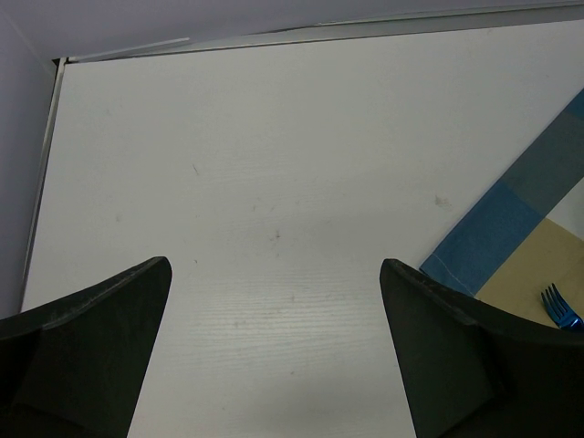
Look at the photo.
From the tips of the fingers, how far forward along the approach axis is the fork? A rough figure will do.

78 millimeters

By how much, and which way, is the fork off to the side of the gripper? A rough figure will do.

right by 281 millimeters

